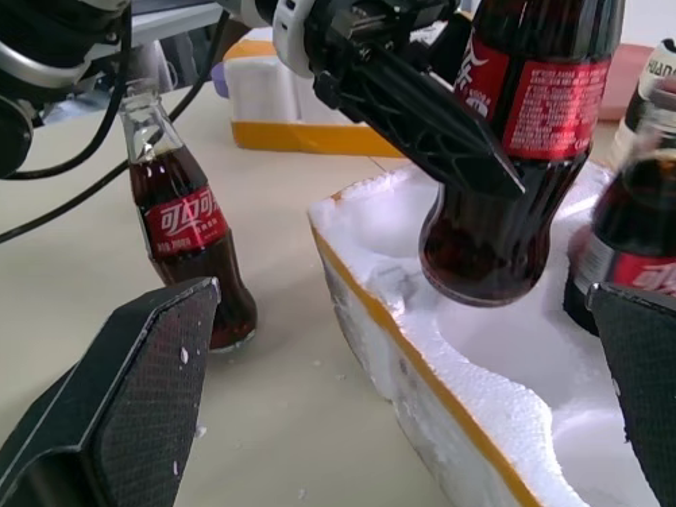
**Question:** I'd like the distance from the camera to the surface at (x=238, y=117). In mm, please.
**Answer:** Close to 575 mm.

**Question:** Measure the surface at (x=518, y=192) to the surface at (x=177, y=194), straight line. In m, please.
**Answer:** Straight line: 0.182 m.

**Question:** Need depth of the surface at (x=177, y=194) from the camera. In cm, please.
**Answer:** I'd say 29.1 cm.

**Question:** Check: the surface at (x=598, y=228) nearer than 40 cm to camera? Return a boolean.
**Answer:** true

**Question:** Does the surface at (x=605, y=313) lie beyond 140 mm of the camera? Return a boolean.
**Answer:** false

